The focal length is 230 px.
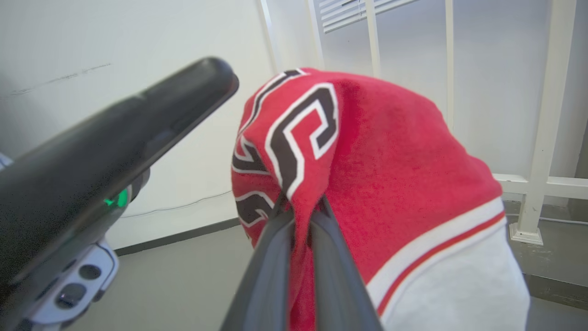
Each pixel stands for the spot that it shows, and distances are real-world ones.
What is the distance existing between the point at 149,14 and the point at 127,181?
3.285 ft

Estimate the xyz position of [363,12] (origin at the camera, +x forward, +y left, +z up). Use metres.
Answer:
(0.662, -0.207, 0.455)

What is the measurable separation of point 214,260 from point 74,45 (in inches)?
38.35

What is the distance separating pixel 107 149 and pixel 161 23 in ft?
3.23

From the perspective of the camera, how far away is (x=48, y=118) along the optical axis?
80.0 centimetres

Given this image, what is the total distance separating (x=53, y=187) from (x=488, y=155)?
3.412 ft

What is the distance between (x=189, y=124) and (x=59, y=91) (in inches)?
43.64

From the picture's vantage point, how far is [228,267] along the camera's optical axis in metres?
0.89

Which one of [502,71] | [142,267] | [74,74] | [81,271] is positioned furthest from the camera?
[142,267]

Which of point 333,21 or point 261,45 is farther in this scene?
point 261,45

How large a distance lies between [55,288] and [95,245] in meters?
0.03

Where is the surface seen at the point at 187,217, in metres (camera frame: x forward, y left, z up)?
(1.070, 0.510, -0.254)

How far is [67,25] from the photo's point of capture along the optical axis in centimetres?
74.3

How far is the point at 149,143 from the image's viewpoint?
3.24 inches

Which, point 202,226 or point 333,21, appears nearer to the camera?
point 333,21

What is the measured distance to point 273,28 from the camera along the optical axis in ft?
2.82

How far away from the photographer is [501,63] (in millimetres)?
662

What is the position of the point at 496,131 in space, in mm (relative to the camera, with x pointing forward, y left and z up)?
(735, -682, 113)

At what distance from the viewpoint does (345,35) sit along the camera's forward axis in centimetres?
87.8

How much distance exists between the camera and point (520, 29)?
0.61m

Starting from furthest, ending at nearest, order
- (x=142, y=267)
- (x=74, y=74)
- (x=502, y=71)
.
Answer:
(x=142, y=267)
(x=74, y=74)
(x=502, y=71)

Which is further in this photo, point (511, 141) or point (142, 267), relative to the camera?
point (142, 267)

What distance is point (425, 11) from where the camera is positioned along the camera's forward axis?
72.1cm
